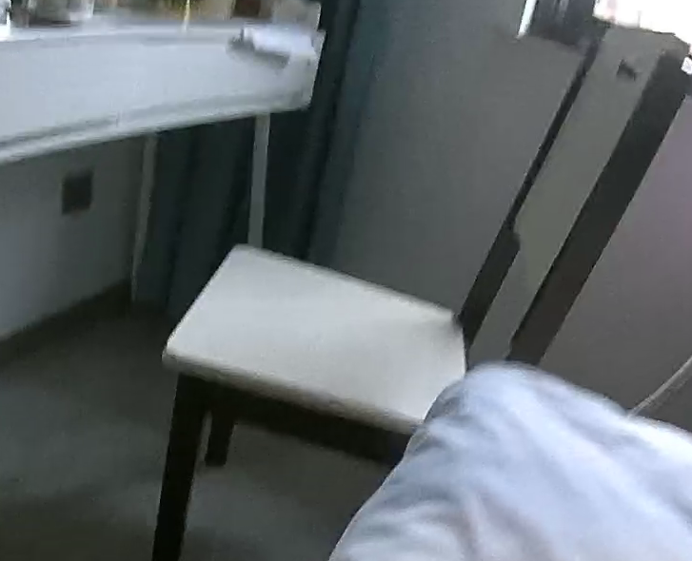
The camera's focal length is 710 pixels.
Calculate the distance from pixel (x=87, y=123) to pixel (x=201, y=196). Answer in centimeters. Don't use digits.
seventy-one centimetres
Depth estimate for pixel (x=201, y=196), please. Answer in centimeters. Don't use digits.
one hundred sixty-one centimetres
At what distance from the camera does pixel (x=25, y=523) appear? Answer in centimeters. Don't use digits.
one hundred two centimetres
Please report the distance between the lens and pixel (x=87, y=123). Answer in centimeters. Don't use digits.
ninety centimetres
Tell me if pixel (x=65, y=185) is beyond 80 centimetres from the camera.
yes
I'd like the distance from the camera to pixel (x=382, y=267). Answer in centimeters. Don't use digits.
one hundred seventy centimetres
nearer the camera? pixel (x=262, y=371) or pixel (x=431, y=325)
pixel (x=262, y=371)
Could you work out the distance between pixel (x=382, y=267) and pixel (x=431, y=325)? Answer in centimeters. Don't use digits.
sixty-five centimetres
